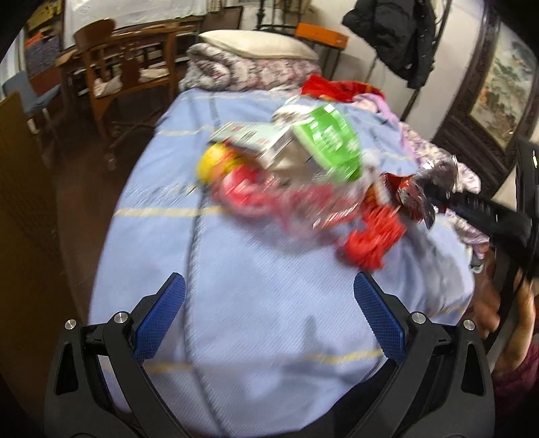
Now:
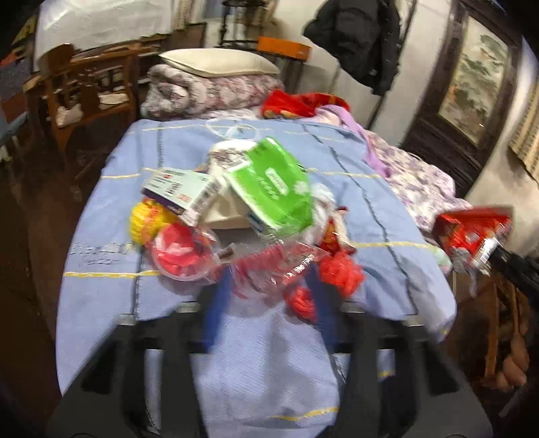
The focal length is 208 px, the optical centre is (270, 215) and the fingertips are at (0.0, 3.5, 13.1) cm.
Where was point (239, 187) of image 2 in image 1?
[307, 137]
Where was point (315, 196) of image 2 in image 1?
[363, 157]
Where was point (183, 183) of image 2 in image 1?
[259, 131]
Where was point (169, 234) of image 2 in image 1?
[238, 175]
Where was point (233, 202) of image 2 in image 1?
[297, 153]
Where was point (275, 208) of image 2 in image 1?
[333, 157]
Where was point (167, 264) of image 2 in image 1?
[235, 200]
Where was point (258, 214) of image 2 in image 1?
[319, 159]
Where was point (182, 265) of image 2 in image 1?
[248, 202]
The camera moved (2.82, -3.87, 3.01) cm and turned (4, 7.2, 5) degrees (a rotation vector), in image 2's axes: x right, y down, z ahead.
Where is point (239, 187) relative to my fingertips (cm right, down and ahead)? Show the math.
Match in image 1: (307, 137)
Lens distortion: too large to triangulate
Depth by eye ≈ 15.7 cm
Right of the camera = (x − centre x) × depth ÷ focal length = (239 − 270) × 15.7 ÷ 208 = -2.3 cm
Down from the camera = (y − centre y) × depth ÷ focal length = (187 − 215) × 15.7 ÷ 208 = -2.1 cm
From the fingertips = (right, down, depth) − fingertips = (-2.3, -2.1, 15.7) − (0.0, 3.5, 13.1) = (-2.3, -5.6, 2.6) cm
If I closed now, would that point be between the fingertips? no
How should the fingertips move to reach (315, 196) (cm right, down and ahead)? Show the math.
Match in image 1: (363, 157)
Lens distortion: too large to triangulate
Depth by eye ≈ 20.1 cm
Right of the camera ≈ 4.5 cm
Down from the camera ≈ -1.9 cm
From the fingertips = (right, down, depth) − fingertips = (4.5, -1.9, 20.1) − (0.0, 3.5, 13.1) = (4.5, -5.4, 7.0) cm
If I closed now, would that point be between the fingertips? no
